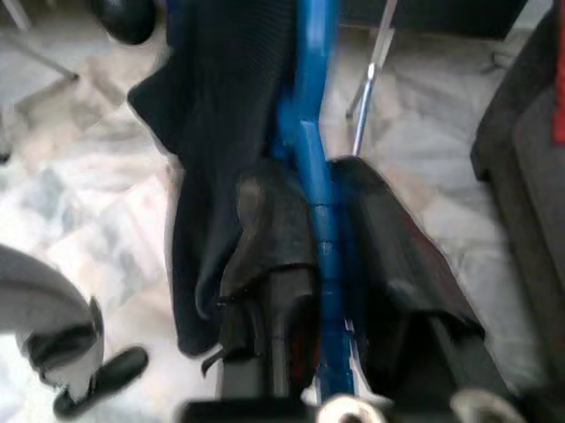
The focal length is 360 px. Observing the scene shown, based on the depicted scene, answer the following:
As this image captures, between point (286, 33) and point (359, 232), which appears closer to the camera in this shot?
point (359, 232)

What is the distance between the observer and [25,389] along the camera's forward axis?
0.717m

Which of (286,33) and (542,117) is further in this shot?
(542,117)

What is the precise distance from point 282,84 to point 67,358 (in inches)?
18.40

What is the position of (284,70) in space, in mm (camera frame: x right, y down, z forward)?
(0, -35, 91)

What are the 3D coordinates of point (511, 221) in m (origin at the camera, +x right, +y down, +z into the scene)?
(0.574, 0.040, 0.886)

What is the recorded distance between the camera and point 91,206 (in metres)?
0.934

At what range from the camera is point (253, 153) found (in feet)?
0.356

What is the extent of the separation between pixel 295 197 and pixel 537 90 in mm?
986

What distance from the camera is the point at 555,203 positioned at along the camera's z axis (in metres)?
0.748

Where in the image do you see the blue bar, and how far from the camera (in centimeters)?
(317, 176), 8.3 centimeters

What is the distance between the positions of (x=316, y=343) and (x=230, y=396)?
0.018 metres

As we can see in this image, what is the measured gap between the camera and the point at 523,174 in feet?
2.704

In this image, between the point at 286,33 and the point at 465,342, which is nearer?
the point at 465,342

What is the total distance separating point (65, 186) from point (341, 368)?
3.524 ft

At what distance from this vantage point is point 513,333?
2.719ft

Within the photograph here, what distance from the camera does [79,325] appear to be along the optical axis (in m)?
0.406

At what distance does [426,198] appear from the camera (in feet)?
3.251
